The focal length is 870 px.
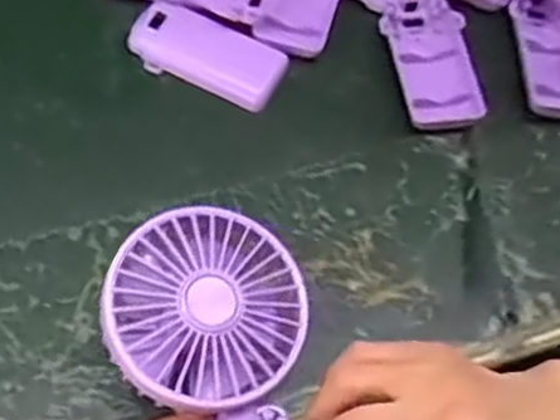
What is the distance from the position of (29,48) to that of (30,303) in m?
0.17

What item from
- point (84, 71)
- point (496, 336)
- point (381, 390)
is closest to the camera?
point (381, 390)

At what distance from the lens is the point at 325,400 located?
35.0 centimetres

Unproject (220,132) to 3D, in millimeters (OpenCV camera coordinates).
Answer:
(-35, -46, 522)

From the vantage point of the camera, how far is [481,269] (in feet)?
1.60

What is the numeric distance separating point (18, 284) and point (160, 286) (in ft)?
0.43

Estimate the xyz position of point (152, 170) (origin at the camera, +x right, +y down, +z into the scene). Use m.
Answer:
(-0.073, -0.023, 0.500)

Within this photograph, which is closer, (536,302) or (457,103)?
(536,302)

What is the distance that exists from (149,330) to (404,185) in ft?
0.70

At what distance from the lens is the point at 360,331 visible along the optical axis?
1.518ft

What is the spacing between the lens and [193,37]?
54.2 centimetres

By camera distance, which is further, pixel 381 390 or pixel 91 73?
pixel 91 73

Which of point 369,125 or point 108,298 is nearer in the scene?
point 108,298

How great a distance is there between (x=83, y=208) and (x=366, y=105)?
0.598ft

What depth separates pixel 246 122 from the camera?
1.740 ft

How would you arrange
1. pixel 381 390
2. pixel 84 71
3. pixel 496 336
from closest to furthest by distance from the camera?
pixel 381 390 < pixel 496 336 < pixel 84 71

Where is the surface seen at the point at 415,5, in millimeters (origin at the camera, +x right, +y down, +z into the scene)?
(87, -131, 576)

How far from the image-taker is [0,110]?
0.51m

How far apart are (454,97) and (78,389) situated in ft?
0.93

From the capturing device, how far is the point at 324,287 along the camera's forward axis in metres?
0.47

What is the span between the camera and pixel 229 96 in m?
0.53

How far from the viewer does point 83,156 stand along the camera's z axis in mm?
500

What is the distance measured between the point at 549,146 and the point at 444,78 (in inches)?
2.99
